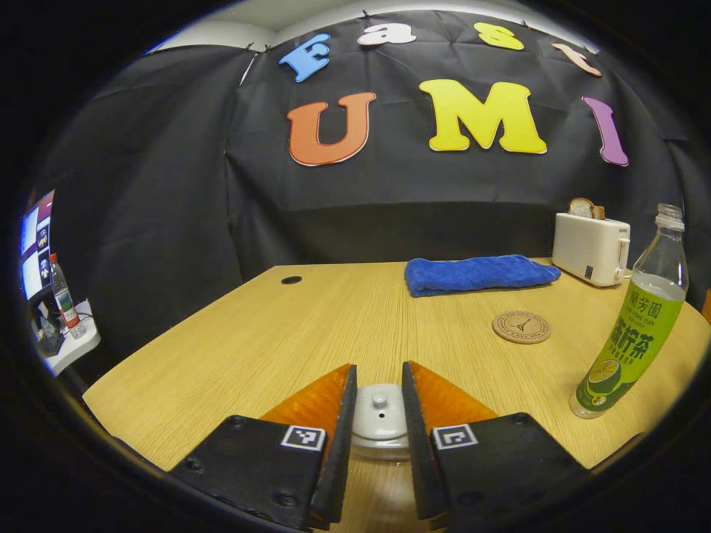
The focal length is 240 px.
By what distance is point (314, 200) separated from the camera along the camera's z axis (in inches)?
27.34

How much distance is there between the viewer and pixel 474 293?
0.402 metres

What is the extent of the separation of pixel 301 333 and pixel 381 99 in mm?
747

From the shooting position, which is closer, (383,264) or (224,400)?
(224,400)

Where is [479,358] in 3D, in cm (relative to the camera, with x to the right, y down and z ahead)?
(13.9, 12.0, 22.4)

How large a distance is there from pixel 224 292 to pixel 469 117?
103.2 centimetres

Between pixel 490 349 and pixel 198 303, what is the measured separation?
2.854ft

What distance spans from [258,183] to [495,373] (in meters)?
0.863

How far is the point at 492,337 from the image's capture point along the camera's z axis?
259 mm

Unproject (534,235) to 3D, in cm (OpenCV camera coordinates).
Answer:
(48.0, -9.9, 50.3)

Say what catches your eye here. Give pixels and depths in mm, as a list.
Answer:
- small white ceramic teapot (378, 415): 96 mm

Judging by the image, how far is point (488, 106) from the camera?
17.06 inches

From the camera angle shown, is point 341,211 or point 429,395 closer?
point 429,395

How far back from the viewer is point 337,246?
28.08 inches

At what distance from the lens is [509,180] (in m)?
0.483

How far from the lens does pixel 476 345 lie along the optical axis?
249 mm

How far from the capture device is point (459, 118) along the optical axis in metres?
0.484

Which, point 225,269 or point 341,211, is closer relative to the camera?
point 341,211
